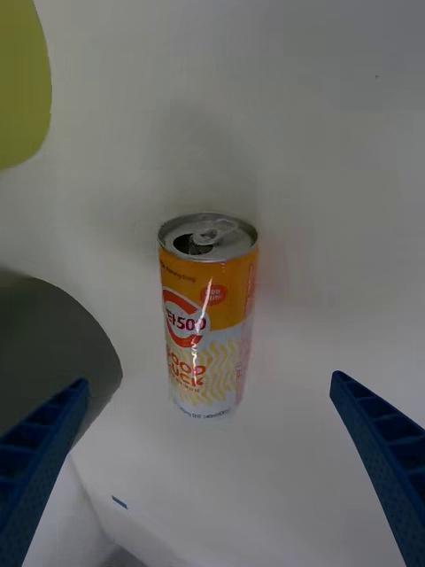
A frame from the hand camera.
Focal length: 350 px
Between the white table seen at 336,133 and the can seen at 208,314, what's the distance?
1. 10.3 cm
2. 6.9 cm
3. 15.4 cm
1.
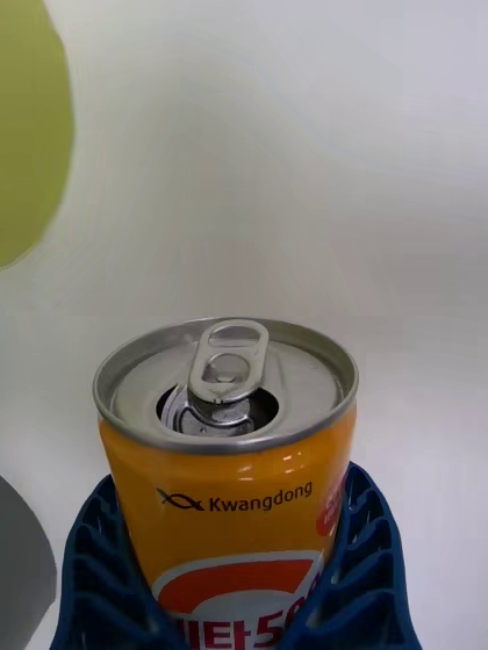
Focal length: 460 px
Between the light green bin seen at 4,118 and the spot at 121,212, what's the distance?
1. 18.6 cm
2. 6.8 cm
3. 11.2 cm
2.
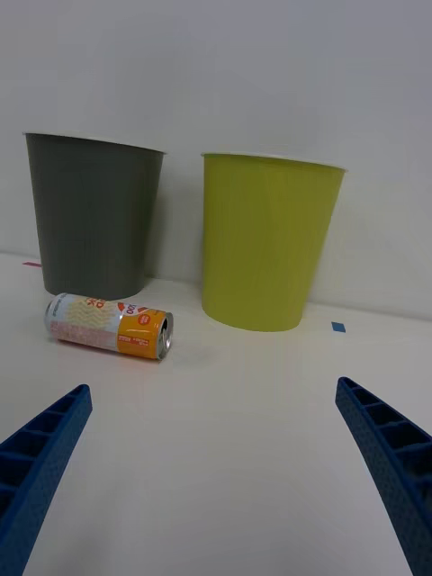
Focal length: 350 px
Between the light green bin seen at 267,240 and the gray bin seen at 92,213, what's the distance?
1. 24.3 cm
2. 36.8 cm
1.
